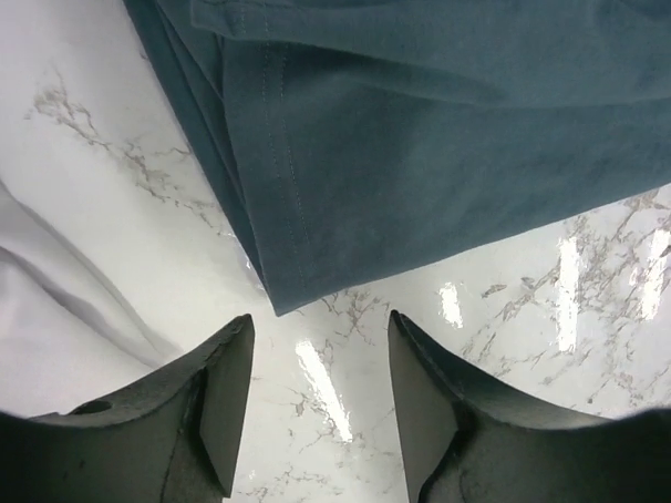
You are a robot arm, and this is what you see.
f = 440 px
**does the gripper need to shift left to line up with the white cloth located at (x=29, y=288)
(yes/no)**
yes

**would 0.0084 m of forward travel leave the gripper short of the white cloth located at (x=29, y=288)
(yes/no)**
yes

